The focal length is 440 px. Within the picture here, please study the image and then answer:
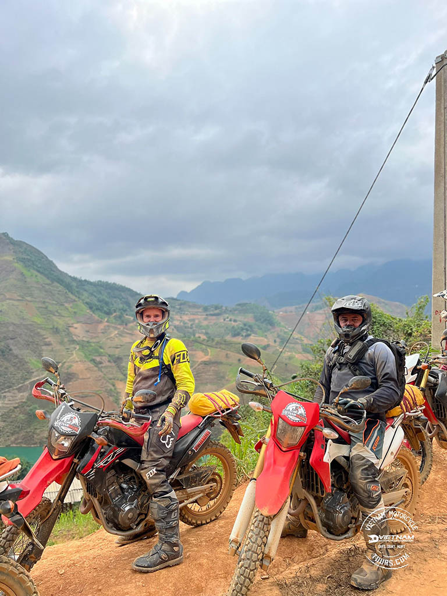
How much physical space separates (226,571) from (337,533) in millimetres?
1145

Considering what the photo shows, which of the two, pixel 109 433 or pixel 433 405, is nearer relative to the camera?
pixel 109 433

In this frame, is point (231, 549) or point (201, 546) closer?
point (231, 549)

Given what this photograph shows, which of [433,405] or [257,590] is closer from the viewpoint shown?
[257,590]

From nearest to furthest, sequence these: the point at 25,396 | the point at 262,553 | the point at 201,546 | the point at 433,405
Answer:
the point at 262,553 < the point at 201,546 < the point at 433,405 < the point at 25,396

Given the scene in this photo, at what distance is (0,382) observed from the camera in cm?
7050

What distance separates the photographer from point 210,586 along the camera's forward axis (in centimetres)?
368

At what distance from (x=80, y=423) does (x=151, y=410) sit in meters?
0.91

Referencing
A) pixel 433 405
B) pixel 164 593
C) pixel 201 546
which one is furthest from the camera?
pixel 433 405

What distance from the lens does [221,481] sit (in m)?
4.96

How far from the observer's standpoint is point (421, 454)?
5.29m

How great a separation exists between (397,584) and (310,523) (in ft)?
2.43

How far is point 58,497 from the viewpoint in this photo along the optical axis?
347cm

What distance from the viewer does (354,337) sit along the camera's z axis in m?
3.91

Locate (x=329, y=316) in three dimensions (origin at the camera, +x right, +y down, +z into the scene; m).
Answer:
(3.89, 0.67, 16.06)

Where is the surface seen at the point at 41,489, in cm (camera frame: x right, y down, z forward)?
(-138, 145, 332)

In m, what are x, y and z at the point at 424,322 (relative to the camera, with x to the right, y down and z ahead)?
(6.18, 0.74, 13.53)

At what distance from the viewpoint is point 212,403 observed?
15.6 feet

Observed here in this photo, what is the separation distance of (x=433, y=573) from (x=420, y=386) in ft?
8.39

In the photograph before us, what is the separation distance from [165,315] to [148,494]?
5.60ft

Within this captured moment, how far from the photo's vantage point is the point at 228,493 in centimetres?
505

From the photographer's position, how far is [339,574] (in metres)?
3.48

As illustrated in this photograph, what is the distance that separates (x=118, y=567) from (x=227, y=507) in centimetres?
165
